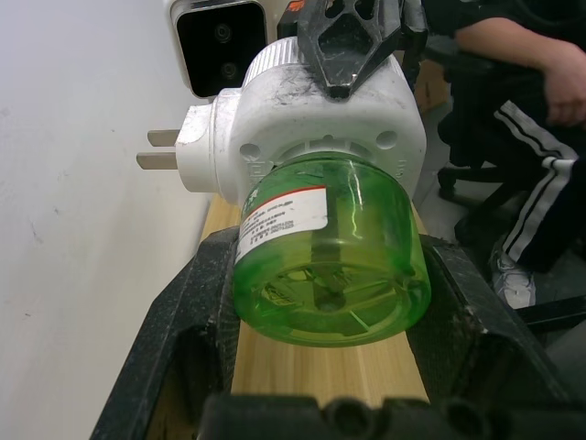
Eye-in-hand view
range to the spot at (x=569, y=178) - 31 inches
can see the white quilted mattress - no
